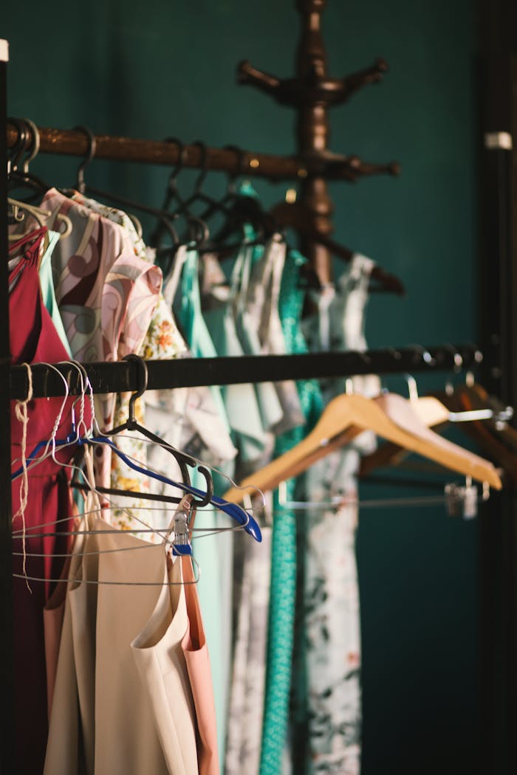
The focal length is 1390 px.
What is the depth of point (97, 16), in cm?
248.8
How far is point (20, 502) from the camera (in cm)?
181.9
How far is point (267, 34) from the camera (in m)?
2.827
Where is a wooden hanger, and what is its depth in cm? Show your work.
Position in the image: (350, 426)
Opposite edges: (224, 496), (487, 461)
Size in the image = √((487 - 224)² + (496 - 461)²) = 265 px
Actual size ≈ 41.4 cm
Depth = focal length · actual size / size in the image = 1390 · 41.4 / 265 = 217.2 cm
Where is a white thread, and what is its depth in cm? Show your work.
Position in the image: (25, 478)
Opposite edges: (25, 363), (29, 591)
Size in the image = √((29 - 25)² + (591 - 363)²) = 228 px
Actual size ≈ 28.6 cm
Depth = focal length · actual size / size in the image = 1390 · 28.6 / 228 = 174.4 cm
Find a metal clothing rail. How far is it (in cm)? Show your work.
Position in the image: (238, 371)
Opposite edges: (10, 383), (479, 356)
Size in the image = √((479 - 10)² + (383 - 356)²) = 470 px
Actual size ≈ 66.5 cm
Depth = focal length · actual size / size in the image = 1390 · 66.5 / 470 = 196.7 cm
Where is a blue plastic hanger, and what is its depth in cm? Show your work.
Position in the image: (184, 486)
Opposite edges: (80, 437), (261, 533)
Size in the image = √((261 - 80)² + (533 - 437)²) = 205 px
Actual size ≈ 25.7 cm
Depth = focal length · actual size / size in the image = 1390 · 25.7 / 205 = 174.3 cm
